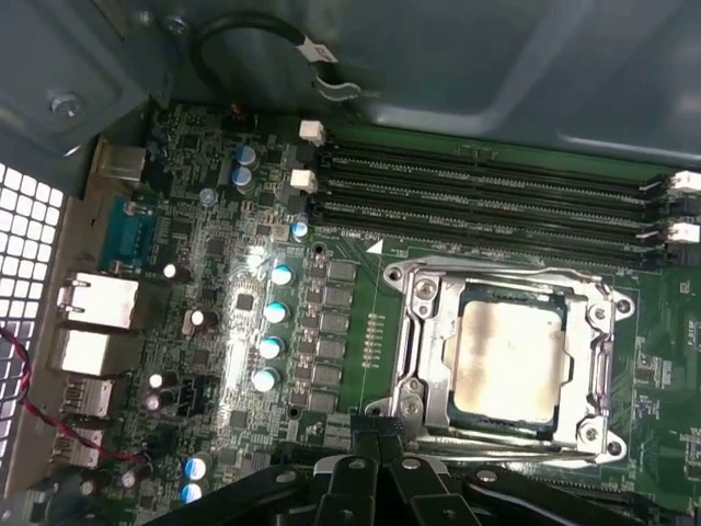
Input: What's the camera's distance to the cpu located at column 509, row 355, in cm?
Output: It's 17 cm away.
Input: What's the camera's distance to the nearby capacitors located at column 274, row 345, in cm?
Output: It's 17 cm away.
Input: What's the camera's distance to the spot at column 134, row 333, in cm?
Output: It's 17 cm away.
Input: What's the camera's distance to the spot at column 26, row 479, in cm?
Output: It's 14 cm away.
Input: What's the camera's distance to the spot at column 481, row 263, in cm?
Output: It's 18 cm away.
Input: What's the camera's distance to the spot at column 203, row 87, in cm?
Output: It's 18 cm away.
